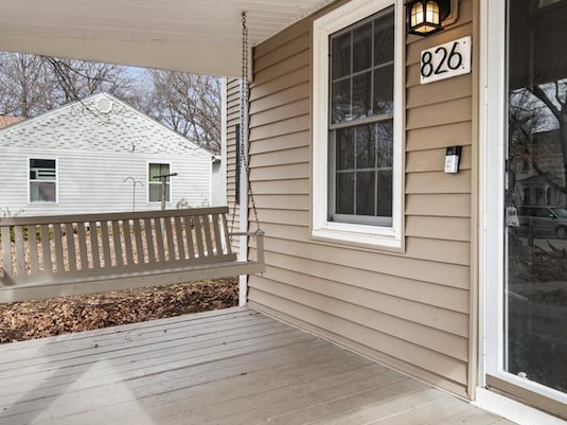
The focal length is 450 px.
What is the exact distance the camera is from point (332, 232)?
132 inches

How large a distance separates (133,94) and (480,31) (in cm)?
1410

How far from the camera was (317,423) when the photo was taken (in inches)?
85.2

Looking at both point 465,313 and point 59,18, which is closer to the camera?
point 465,313

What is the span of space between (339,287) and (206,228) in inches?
43.6

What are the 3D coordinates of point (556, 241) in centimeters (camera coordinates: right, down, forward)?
(123, 13, 199)

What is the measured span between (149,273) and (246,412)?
1.08 m

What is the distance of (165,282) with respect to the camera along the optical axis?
2.87 metres

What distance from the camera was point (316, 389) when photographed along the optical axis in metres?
2.54

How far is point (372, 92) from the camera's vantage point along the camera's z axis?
121 inches

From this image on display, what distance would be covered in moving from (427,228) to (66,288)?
6.79 ft

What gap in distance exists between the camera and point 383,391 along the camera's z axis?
8.19 ft

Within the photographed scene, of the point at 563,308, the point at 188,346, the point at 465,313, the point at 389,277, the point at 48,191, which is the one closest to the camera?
the point at 563,308

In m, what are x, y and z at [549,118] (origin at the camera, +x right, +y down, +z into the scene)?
(1.21, -0.43, 2.01)

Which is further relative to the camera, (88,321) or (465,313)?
(88,321)

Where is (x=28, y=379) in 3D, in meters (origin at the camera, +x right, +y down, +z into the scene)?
(-1.54, 1.01, 2.79)

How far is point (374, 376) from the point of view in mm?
2705

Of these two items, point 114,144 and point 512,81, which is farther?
point 114,144

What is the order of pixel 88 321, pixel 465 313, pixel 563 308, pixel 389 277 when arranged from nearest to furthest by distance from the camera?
pixel 563 308
pixel 465 313
pixel 389 277
pixel 88 321

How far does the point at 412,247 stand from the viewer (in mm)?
2645

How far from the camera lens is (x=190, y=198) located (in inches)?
539

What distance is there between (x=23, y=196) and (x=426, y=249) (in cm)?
1186

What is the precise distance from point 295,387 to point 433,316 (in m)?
0.88
